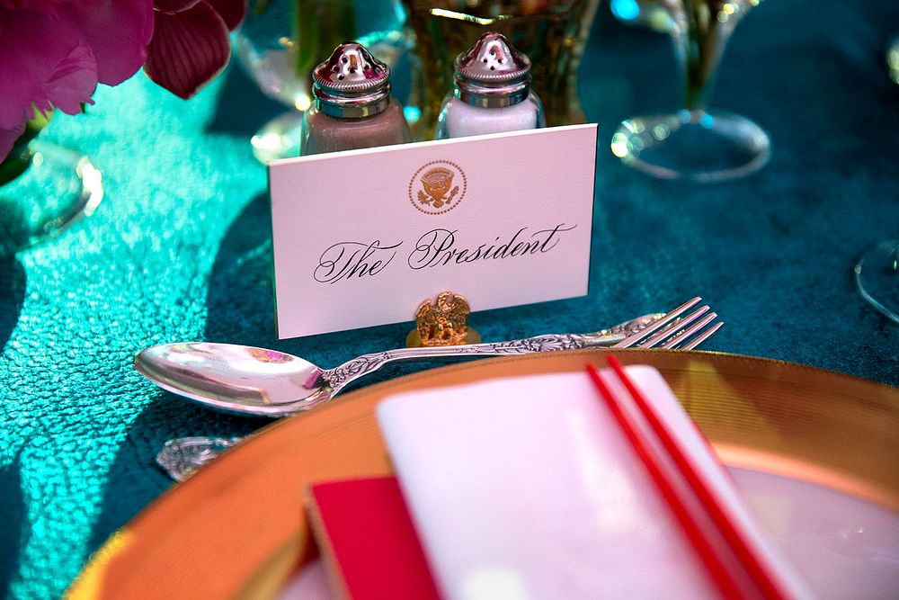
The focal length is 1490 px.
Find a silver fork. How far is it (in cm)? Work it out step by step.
Position in the image: (642, 337)
Edges: (156, 459), (723, 324)
Span in the image = √((723 - 156)² + (459 - 324)²) = 583 px
Physical span ≈ 17.2 cm
Distance from the camera = focal length · physical span / span in the image = 1490 · 17.2 / 583 = 44.0 cm
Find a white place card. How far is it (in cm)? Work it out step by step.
Position in the image: (431, 227)
Edges: (274, 256), (592, 197)
Span in the image = √((592 - 274)² + (256 - 197)²) = 323 px
Physical span ≈ 9.6 cm
Distance from the camera = focal length · physical span / span in the image = 1490 · 9.6 / 323 = 44.3 cm
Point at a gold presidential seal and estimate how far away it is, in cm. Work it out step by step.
Position in the image: (437, 187)
Edges: (412, 202), (464, 173)
Span in the image = √((464 - 412)² + (202 - 173)²) = 60 px
Physical span ≈ 1.8 cm
Distance from the camera = focal length · physical span / span in the image = 1490 · 1.8 / 60 = 44.7 cm
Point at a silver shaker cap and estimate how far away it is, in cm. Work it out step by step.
Position in the image: (351, 83)
Edges: (312, 78), (389, 86)
Span in the image = √((389 - 312)² + (86 - 78)²) = 77 px
Physical span ≈ 2.3 cm
Distance from the camera = focal length · physical span / span in the image = 1490 · 2.3 / 77 = 44.5 cm
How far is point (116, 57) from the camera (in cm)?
41.5
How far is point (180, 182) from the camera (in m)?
0.55
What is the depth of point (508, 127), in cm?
45.1
